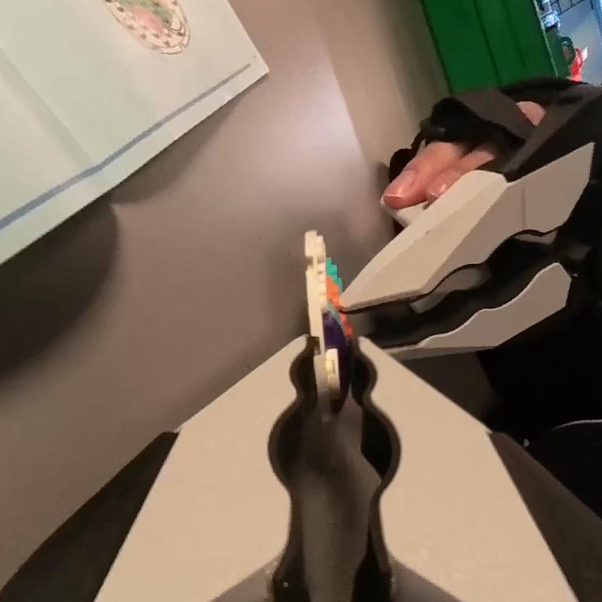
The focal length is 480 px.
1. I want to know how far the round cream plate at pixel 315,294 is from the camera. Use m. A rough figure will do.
About 0.14 m
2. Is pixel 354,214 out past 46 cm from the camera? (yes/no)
No
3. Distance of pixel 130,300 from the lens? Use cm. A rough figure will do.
About 13 cm
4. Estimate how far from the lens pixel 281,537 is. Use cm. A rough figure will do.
About 7 cm
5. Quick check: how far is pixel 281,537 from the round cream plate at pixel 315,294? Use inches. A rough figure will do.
About 3 in
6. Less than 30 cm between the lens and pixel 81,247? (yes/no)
Yes
